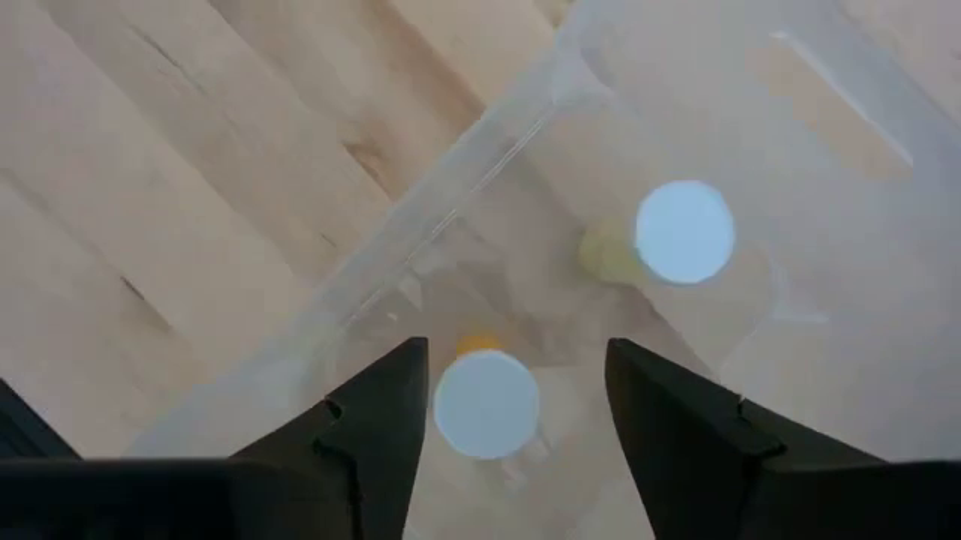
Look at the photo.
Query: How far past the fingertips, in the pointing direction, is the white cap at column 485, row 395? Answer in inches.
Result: 0.4in
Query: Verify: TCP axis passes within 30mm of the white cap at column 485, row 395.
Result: yes
